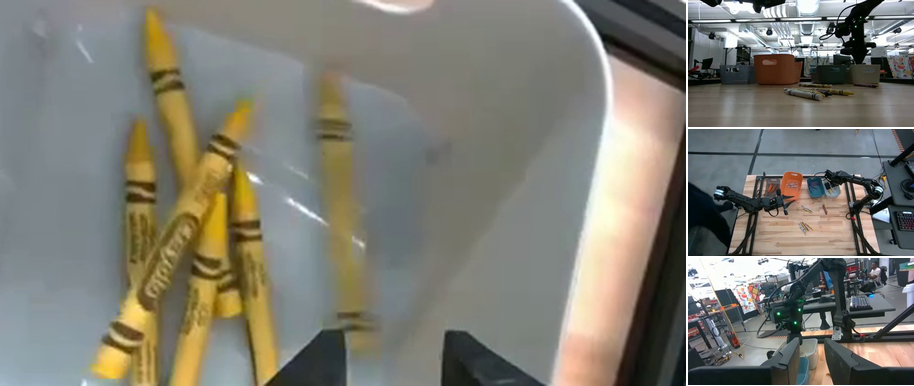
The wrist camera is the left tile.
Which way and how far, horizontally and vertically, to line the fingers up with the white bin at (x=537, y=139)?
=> 35 mm right, then 33 mm up.
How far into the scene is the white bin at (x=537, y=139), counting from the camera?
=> 146 mm.
